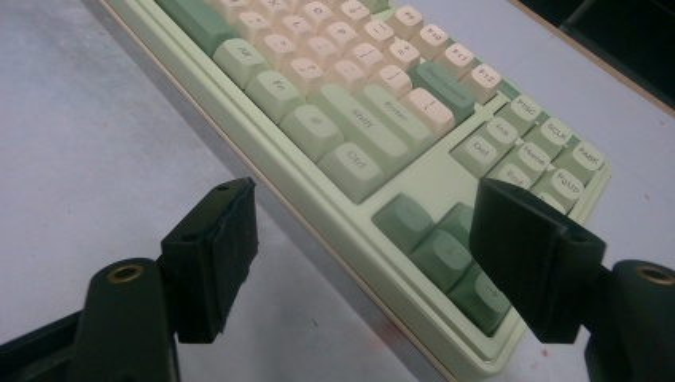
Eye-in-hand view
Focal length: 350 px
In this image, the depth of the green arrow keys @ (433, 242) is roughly 124 mm.
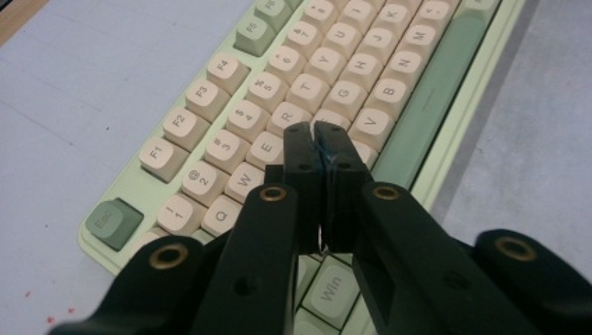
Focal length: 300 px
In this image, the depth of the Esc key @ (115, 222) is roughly 136 mm.
